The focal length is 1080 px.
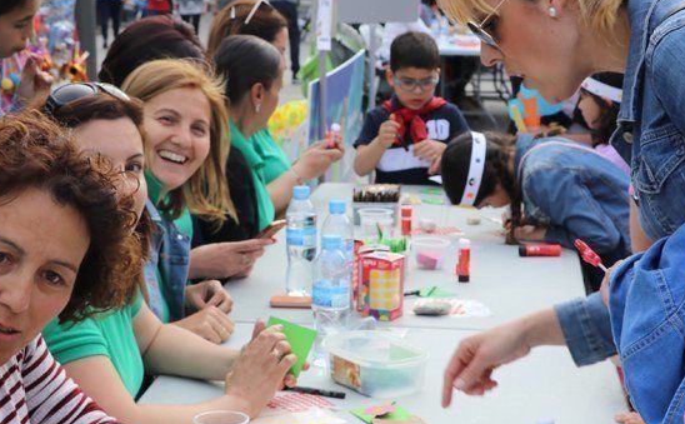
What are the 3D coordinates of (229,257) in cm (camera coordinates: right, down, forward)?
(-38, 15, 367)

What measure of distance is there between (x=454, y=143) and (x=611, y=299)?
2.71 meters

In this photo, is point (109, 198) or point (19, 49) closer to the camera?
point (109, 198)

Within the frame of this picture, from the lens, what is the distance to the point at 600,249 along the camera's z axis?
3.95 metres

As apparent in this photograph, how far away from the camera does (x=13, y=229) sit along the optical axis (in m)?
1.74

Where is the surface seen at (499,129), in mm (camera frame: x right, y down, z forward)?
(1669, -878, 11429)

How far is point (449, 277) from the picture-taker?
149 inches

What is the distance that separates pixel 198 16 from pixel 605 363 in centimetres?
2120

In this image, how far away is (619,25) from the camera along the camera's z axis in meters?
1.73

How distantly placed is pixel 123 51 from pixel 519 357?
243cm

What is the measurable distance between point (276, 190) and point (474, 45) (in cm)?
759

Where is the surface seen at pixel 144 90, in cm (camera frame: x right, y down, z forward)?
(-61, -38, 339)

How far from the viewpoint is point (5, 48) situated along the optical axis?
13.8 ft

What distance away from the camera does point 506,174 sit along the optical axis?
4.26m

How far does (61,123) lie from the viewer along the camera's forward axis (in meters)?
2.44

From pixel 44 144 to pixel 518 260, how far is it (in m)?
2.51

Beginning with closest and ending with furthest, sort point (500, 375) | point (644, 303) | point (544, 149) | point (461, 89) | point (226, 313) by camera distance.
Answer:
1. point (644, 303)
2. point (500, 375)
3. point (226, 313)
4. point (544, 149)
5. point (461, 89)

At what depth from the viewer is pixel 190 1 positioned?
71.7 feet

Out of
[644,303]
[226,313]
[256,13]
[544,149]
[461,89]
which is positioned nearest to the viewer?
[644,303]

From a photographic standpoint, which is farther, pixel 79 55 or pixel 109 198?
pixel 79 55

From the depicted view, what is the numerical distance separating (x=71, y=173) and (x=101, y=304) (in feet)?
1.07

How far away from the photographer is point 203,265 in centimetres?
366

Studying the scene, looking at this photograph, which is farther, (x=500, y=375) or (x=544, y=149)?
(x=544, y=149)
